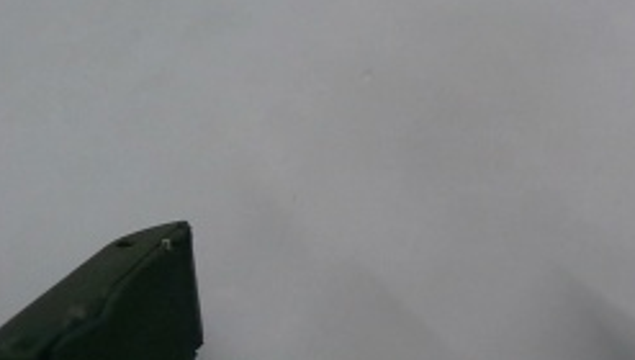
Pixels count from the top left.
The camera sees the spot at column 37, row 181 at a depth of 14.5 cm.
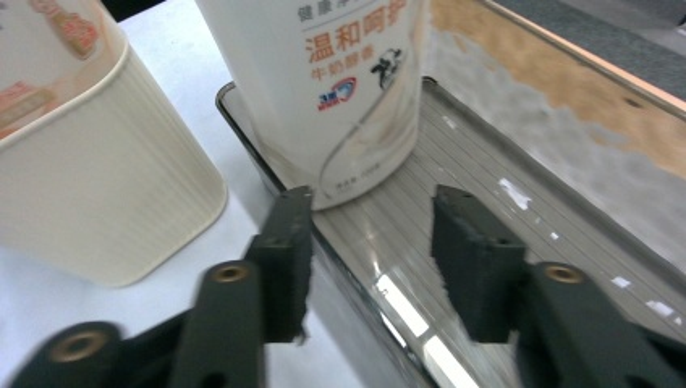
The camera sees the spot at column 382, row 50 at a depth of 14.2 cm.
